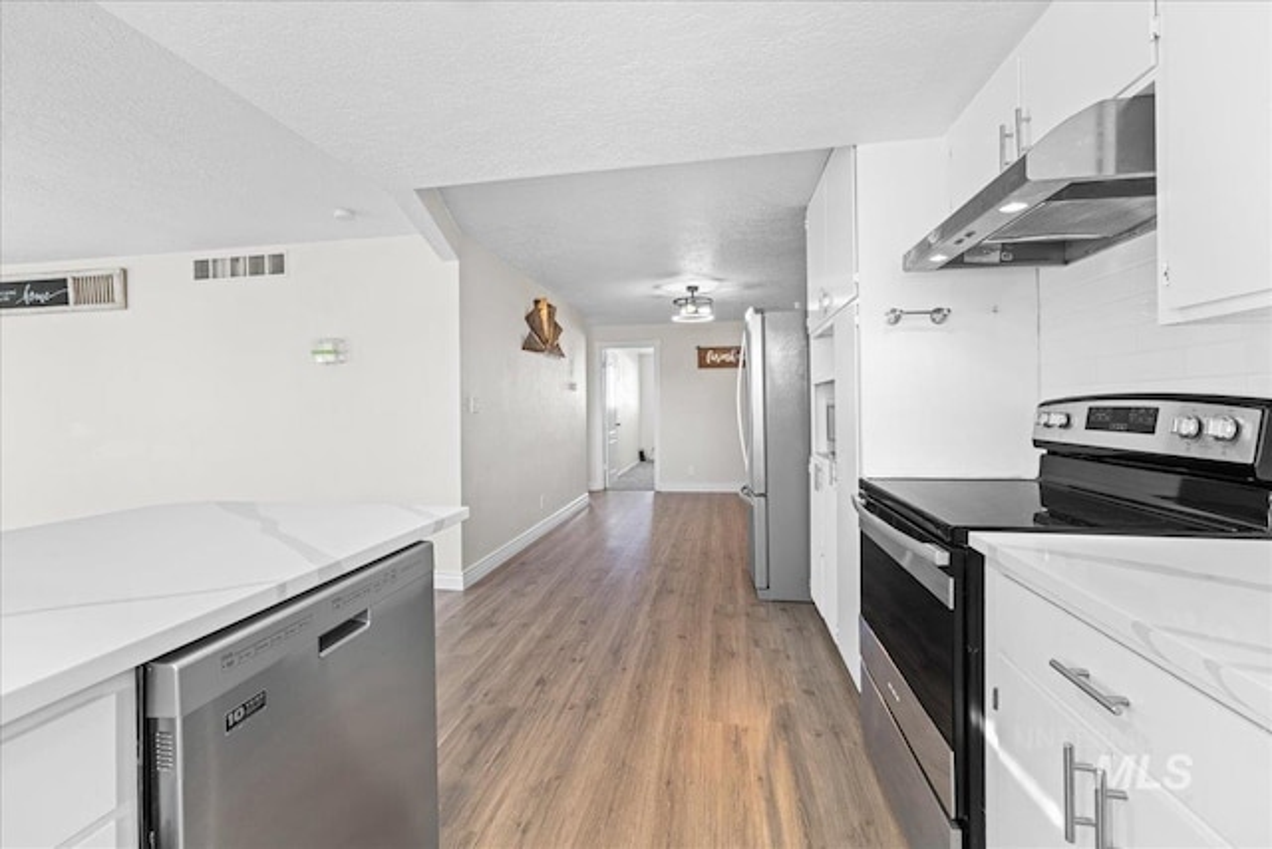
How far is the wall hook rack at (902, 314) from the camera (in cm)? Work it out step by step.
Opposite edges: (885, 316), (950, 315)
Real span ~ 23.9 cm
Span in pixels = sqrt((950 - 885)**2 + (316 - 315)**2) = 65 px
Focal length ~ 580 px
Distance from the camera = focal length * real span / span in pixels = 580 * 23.9 / 65 = 213.3 cm
